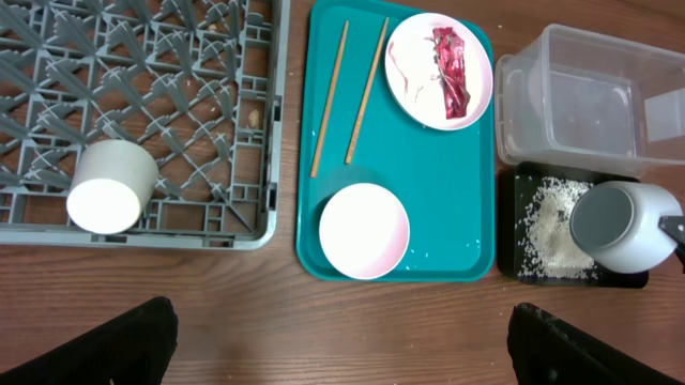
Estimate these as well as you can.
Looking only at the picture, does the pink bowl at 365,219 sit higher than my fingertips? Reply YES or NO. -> YES
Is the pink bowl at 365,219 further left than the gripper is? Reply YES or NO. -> NO
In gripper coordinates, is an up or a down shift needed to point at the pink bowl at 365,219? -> down
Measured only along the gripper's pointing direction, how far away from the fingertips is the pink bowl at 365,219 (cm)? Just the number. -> 33.1
